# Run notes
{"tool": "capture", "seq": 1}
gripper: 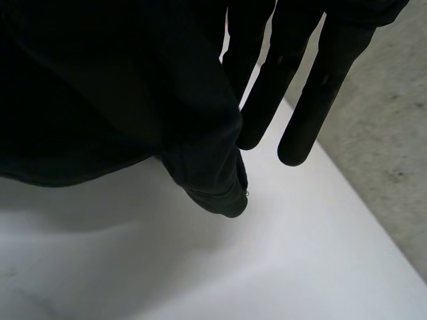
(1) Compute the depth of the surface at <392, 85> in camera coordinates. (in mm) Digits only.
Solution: 443
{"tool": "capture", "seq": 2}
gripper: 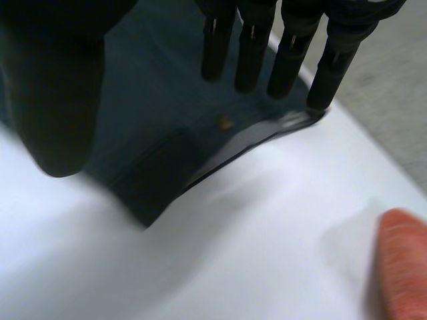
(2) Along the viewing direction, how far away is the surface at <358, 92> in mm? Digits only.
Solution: 557
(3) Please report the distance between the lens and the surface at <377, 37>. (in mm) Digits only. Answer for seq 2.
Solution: 506
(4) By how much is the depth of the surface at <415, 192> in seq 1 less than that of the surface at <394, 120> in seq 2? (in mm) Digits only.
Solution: 107
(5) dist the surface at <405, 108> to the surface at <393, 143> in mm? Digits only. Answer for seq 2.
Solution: 75
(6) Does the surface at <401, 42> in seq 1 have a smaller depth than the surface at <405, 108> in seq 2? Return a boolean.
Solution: true
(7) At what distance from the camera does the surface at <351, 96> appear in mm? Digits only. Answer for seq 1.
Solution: 492
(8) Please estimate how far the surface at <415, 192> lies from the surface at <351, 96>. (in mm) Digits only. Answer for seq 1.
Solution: 196
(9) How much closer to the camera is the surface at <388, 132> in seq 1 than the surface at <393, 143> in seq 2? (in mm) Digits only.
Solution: 95
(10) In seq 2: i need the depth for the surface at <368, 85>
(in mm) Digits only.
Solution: 540
